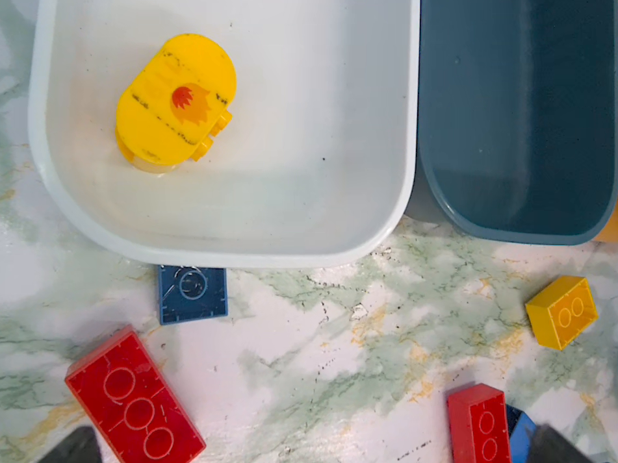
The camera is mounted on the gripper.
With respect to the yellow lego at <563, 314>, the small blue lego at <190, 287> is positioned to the left in the frame.
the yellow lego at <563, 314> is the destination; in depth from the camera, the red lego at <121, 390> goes farther
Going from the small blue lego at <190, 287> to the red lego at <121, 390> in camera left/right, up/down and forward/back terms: 27 mm left, 40 mm down and 17 mm back.
